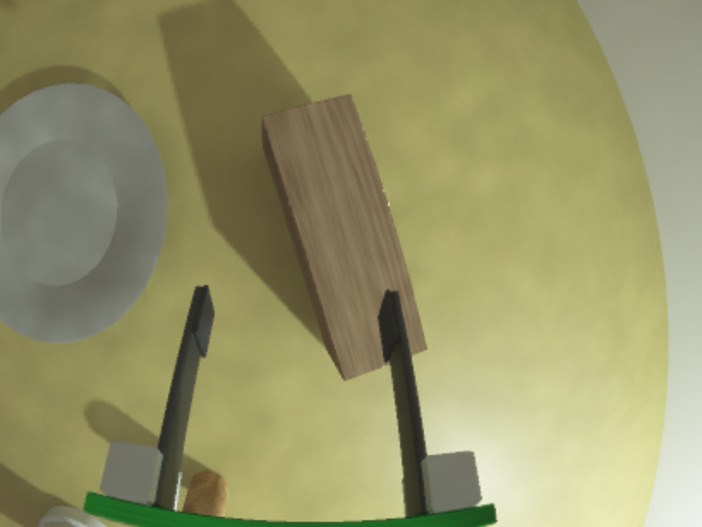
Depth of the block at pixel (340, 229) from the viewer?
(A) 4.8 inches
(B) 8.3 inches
B
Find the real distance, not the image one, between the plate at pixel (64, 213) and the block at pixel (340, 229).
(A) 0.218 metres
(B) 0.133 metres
A
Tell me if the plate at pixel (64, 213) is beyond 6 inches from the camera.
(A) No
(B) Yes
B
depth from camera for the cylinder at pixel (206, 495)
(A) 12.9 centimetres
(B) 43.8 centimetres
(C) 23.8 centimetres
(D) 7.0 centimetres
C
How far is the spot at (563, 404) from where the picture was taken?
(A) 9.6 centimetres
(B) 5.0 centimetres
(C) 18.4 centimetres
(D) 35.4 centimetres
D
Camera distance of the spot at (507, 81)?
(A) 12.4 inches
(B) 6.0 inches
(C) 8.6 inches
A
